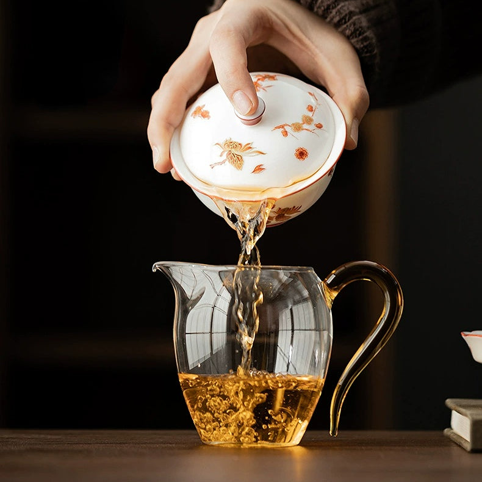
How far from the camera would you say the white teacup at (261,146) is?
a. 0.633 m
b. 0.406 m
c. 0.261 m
a.

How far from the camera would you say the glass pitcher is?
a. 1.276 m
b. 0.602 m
b.

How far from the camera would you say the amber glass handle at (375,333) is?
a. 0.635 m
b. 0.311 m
a.

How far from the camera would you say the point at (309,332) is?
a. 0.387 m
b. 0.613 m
b.

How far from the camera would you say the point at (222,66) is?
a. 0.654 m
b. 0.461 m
a.

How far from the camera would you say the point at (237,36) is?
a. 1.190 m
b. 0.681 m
b.

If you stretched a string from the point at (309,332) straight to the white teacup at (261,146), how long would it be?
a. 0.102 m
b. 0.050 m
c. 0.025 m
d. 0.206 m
a.

